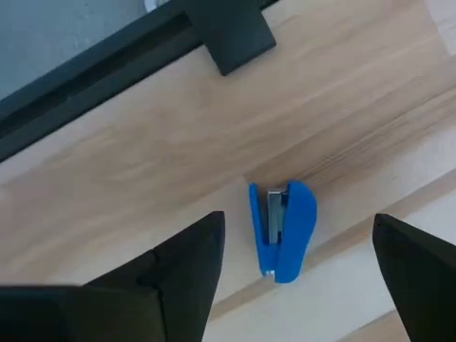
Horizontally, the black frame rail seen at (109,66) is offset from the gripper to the left.
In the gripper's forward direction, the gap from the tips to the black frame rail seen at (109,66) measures 3.1 centimeters.
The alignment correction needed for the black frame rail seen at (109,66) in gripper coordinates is 7.4 centimeters to the left and 5.3 centimeters up.
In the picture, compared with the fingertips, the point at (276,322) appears lower.
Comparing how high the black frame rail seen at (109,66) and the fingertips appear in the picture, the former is higher.
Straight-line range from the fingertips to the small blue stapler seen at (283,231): 1.0 centimeters.
